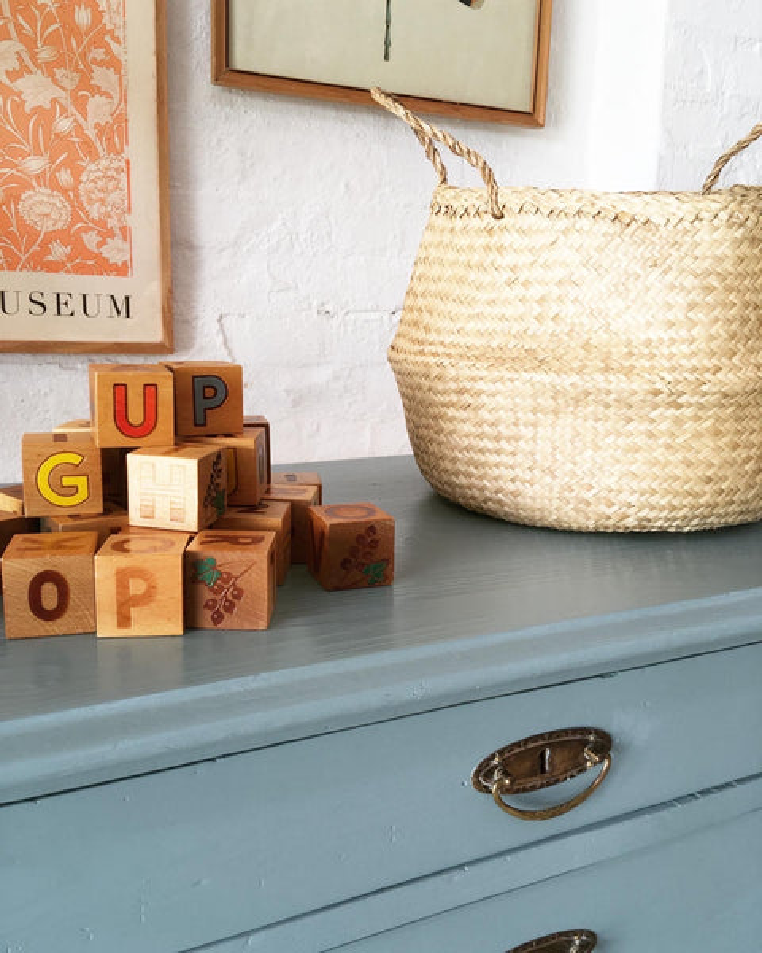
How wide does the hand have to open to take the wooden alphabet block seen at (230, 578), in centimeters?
4.9 cm
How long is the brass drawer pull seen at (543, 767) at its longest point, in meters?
0.081 m
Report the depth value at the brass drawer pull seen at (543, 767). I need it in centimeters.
75.4 cm
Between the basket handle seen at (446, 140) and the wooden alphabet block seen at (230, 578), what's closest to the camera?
The wooden alphabet block
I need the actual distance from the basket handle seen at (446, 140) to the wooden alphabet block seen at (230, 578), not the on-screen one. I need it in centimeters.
33.7 cm
